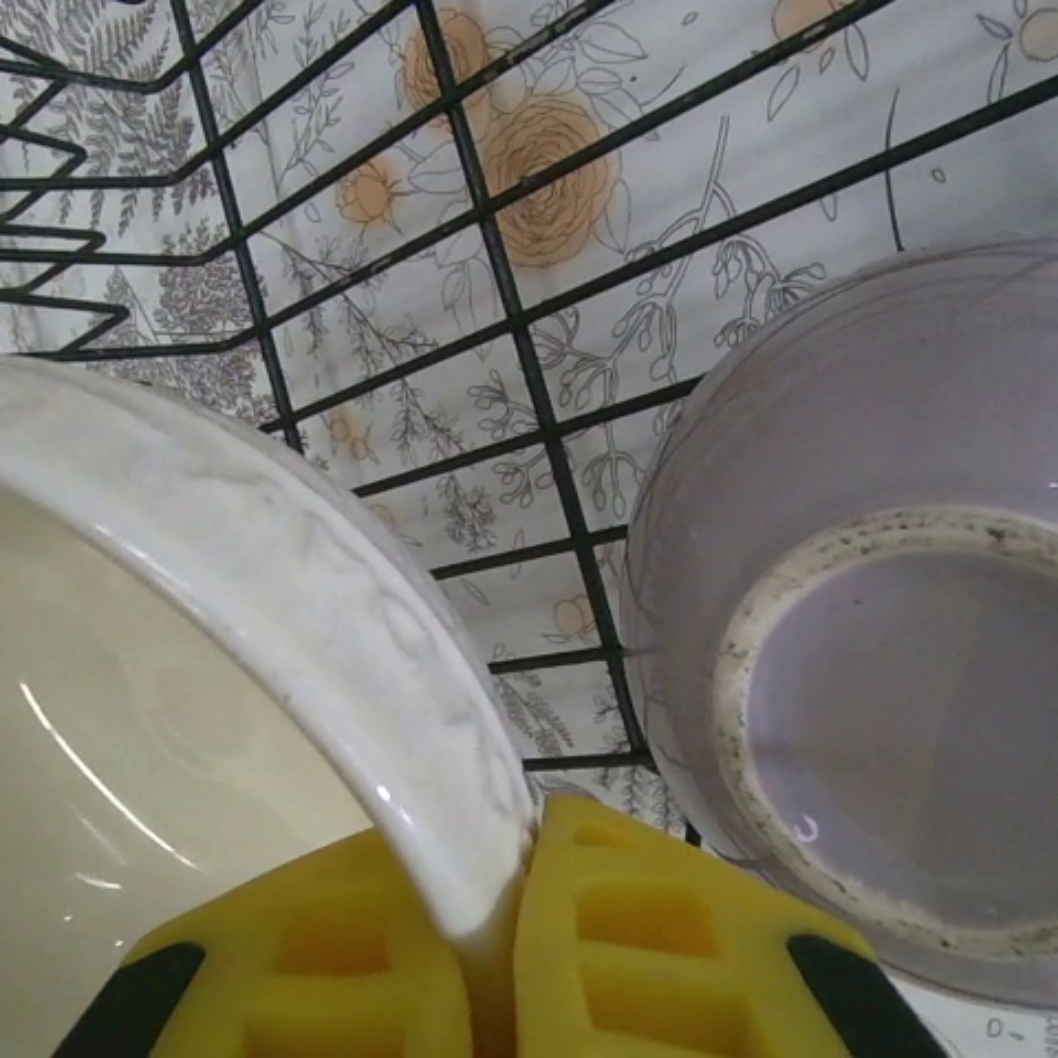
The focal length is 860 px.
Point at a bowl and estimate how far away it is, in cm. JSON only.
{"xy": [900, 605], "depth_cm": 9.3}
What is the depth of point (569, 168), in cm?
19.9
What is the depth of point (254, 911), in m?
0.068
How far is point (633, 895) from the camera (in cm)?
7.1
